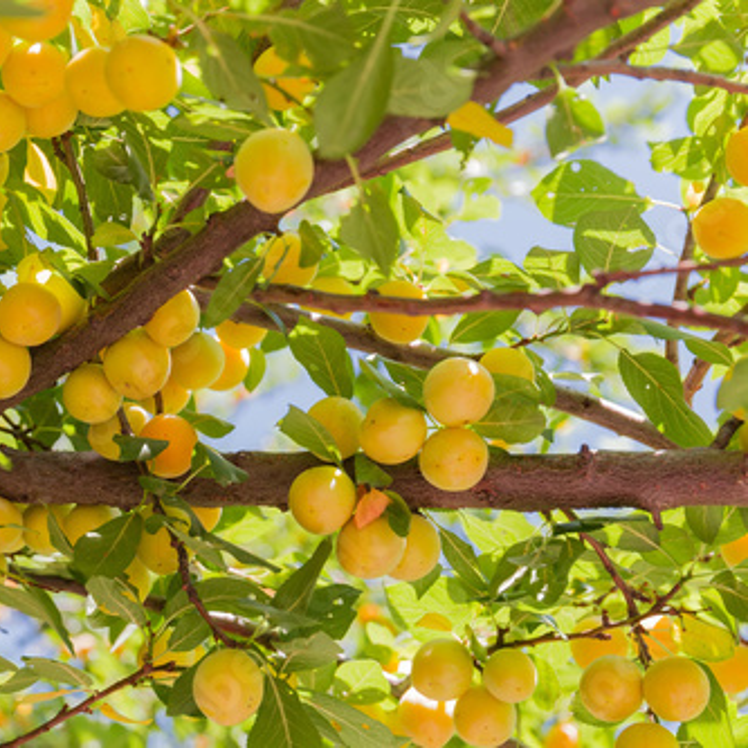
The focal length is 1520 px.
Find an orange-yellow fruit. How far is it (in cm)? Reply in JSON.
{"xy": [275, 169], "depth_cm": 46.4}
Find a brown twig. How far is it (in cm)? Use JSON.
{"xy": [88, 704], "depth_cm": 58.5}
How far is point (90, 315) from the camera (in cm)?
58.1
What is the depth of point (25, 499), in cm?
61.2
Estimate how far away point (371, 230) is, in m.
0.474
